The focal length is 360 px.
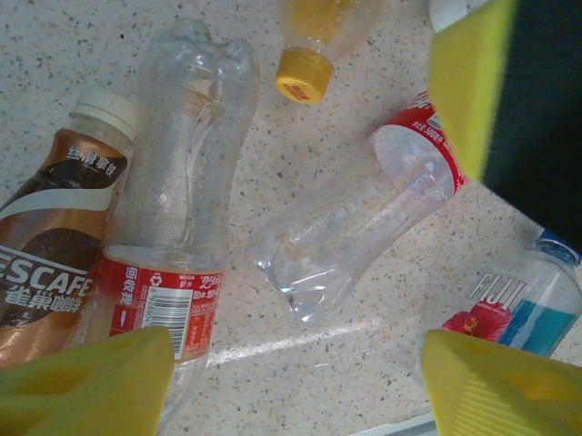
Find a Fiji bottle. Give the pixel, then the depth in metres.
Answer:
(527, 310), 0.229 metres

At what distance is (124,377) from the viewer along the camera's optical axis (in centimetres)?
6.9

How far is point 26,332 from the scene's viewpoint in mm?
150

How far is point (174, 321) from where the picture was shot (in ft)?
0.53

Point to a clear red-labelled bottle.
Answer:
[177, 209]

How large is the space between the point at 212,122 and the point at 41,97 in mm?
109

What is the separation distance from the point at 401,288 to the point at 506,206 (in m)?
0.11

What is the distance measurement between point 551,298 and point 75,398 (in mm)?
276

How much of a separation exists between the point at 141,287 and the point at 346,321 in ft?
0.48

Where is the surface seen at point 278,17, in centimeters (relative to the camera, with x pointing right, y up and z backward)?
(-0.8, 13.2, -23.1)

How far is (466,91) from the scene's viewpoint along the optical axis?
72 mm

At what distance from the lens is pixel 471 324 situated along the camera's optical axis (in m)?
0.23

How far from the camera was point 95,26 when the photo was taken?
20.4 cm

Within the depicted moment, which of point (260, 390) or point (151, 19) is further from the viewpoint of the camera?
point (260, 390)

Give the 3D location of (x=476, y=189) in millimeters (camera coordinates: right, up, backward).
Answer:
(145, 22, -274)

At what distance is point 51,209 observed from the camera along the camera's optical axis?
0.16m

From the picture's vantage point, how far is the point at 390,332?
260 millimetres

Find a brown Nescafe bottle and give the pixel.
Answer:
(55, 246)

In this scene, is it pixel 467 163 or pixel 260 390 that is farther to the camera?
pixel 260 390

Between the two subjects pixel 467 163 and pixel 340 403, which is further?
pixel 340 403
